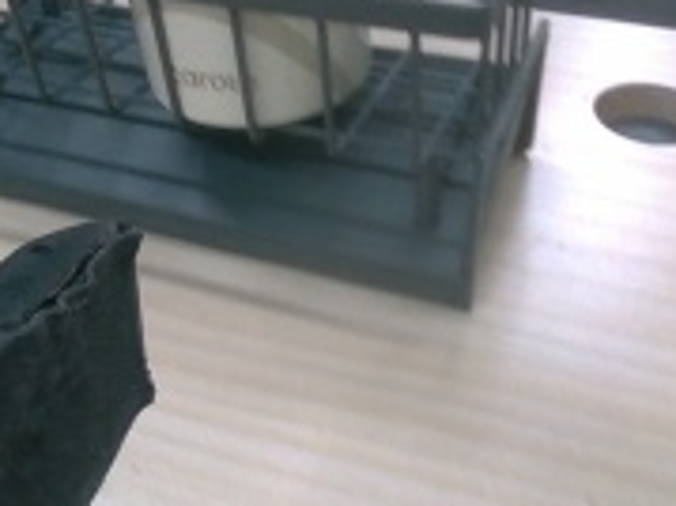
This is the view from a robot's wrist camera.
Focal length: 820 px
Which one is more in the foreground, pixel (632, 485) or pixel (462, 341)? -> Pixel (632, 485).
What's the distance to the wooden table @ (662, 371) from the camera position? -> 24.5 cm.
